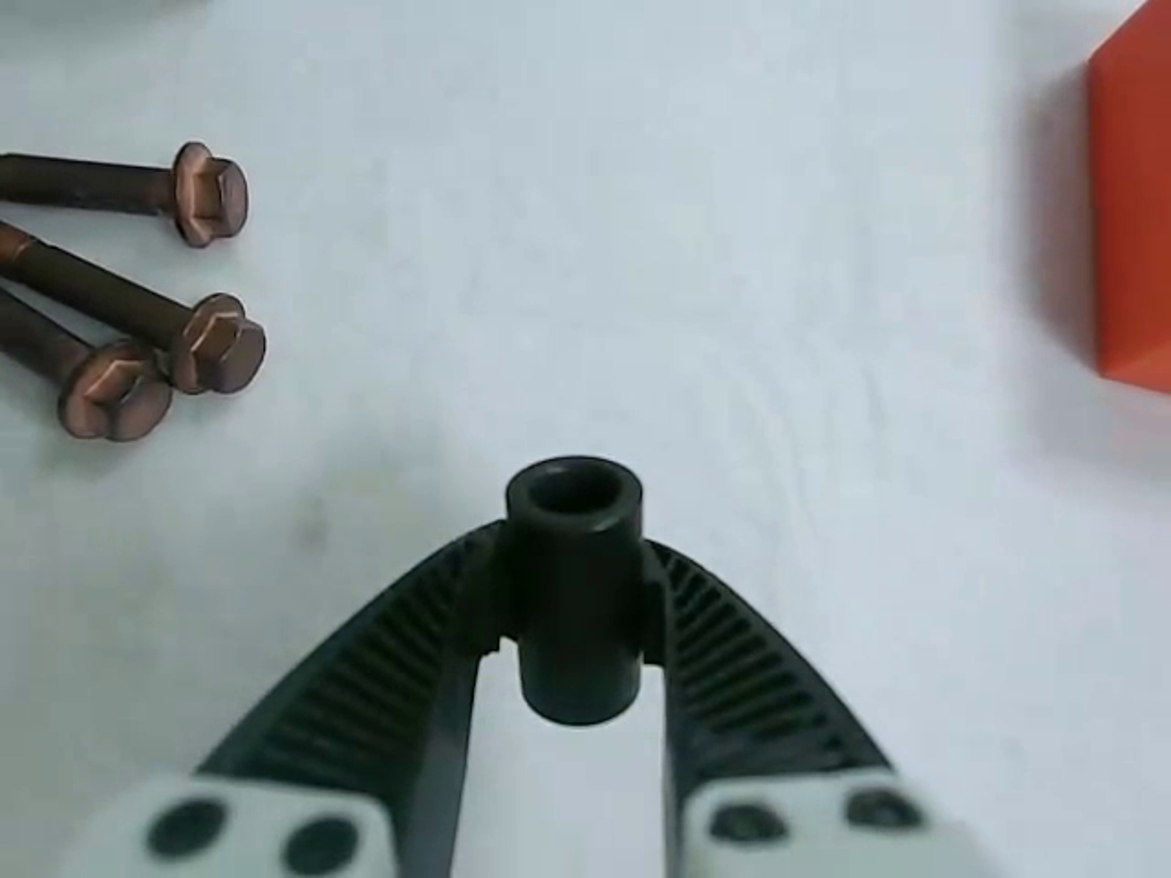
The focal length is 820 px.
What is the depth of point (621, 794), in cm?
15.9
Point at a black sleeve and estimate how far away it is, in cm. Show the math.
Location: (577, 586)
Edge pixels: (578, 458), (578, 725)
Apparent size = 725 - 458 = 267 px
True size ≈ 4.2 cm
Distance = focal length × true size / apparent size = 820 × 4.2 / 267 = 12.9 cm
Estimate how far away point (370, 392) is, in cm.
17.4
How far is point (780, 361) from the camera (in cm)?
19.2
